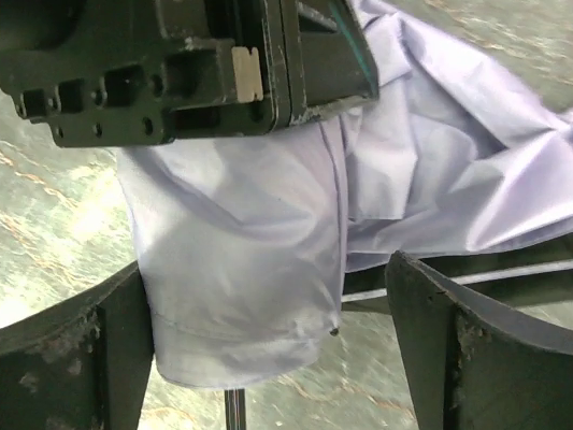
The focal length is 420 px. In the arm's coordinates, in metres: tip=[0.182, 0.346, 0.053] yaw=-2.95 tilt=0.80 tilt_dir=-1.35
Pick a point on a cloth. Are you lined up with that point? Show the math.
Cloth: at (455, 167)
Spot straight below the gripper: (277, 262)
Error right in the picture ≈ 0.065 m
Error up in the picture ≈ 0.033 m
Picture right, in the arm's axes = (cos(yaw), sin(yaw)) = (cos(-2.95), sin(-2.95)) = (-0.982, -0.190)
Picture up, in the arm's axes = (-sin(yaw), cos(yaw)) = (0.190, -0.982)
Move = error right * picture right + error up * picture up = 0.065 * (-0.982, -0.190) + 0.033 * (0.190, -0.982) = (-0.058, -0.045) m
New position = tip + move = (0.182, 0.346) + (-0.058, -0.045) = (0.124, 0.301) m
Length of the move = sqrt((-0.058)^2 + (-0.045)^2) = 0.073 m
Lined up (within 0.02 m)? 0.073 >= 0.02, so no
